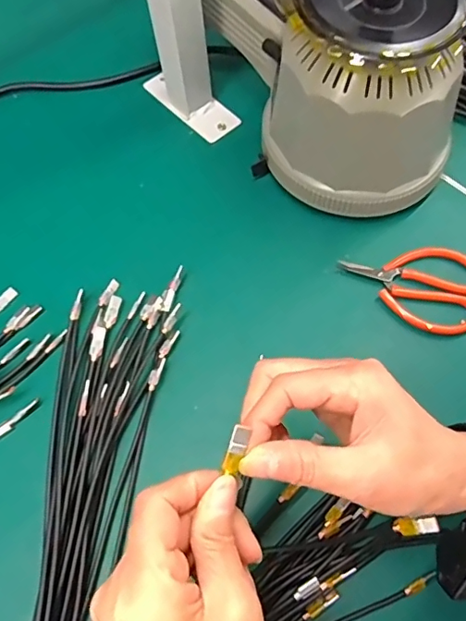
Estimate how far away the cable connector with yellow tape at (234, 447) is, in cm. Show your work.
Endpoints: (244, 426), (228, 475)
Actual span ~ 2.3 cm
Span in the image = sqrt((244 - 228)**2 + (475 - 426)**2) = 52 px
Focal length ~ 520 px
Distance from the camera = focal length * actual span / span in the image = 520 * 2.3 / 52 = 23.0 cm
